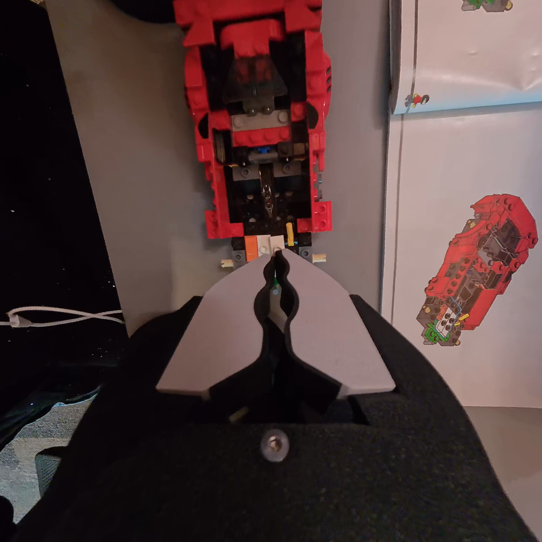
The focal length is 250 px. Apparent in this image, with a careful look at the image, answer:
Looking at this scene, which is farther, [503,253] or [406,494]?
[503,253]

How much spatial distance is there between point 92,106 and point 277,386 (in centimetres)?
20.9

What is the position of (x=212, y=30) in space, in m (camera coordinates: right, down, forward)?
(-0.025, -0.107, 0.113)

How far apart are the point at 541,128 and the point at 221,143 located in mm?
170

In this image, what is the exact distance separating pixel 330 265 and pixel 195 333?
0.339ft

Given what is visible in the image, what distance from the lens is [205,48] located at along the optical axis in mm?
116

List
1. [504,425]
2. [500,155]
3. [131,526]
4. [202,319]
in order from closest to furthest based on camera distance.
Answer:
[131,526], [202,319], [500,155], [504,425]

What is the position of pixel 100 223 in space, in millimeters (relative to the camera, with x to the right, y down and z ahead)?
(-114, -32, 172)

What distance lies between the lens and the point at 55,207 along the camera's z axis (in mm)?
170

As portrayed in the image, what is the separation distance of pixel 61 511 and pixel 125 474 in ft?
0.039

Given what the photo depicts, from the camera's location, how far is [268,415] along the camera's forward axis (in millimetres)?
165

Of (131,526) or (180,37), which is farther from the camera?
(180,37)

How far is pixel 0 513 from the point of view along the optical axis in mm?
172

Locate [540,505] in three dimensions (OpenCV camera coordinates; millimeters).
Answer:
(201, 175, 175)

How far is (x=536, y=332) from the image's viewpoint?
14.9cm

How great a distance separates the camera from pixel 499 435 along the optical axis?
16.8cm

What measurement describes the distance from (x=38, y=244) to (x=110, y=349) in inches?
3.78

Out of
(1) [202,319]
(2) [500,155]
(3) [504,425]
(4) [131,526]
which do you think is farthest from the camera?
(3) [504,425]

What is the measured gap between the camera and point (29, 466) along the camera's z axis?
122.6 cm

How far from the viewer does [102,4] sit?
143 mm

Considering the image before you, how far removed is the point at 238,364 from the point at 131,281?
141 millimetres

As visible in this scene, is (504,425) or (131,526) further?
(504,425)

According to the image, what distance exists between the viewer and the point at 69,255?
0.178 m
